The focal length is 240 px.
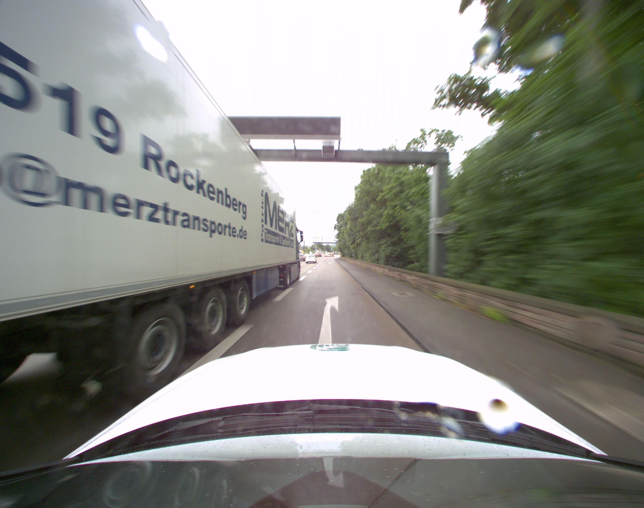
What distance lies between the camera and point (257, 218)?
6167 millimetres

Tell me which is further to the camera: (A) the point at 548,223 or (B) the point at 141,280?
(A) the point at 548,223

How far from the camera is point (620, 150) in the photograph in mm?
3734

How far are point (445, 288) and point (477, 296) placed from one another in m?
1.55

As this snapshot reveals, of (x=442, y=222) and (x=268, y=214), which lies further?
(x=442, y=222)

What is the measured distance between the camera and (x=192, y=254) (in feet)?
10.4

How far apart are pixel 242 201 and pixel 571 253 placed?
6.05 meters

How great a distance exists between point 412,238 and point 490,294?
9282mm

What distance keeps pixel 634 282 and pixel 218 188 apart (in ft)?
22.1

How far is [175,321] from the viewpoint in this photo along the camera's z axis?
9.65 ft

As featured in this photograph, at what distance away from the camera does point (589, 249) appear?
382cm

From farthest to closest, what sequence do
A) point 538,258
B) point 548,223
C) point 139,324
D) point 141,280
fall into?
point 538,258 → point 548,223 → point 141,280 → point 139,324

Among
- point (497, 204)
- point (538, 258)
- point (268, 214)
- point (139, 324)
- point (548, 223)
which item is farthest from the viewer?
point (268, 214)

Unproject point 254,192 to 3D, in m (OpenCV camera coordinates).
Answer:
(-1.77, -1.45, 5.91)

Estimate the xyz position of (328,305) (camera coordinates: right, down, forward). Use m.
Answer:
(0.06, 1.56, 7.18)

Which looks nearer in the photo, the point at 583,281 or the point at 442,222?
the point at 583,281

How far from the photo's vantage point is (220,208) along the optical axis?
399 cm

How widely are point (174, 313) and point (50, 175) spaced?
1.83 m

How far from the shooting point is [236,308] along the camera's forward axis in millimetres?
4933

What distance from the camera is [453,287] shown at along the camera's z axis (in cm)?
687

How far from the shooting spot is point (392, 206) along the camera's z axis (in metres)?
14.6

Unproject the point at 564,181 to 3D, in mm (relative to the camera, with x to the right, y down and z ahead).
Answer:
(4511, -1335, 4577)

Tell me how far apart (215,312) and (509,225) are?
6252 millimetres
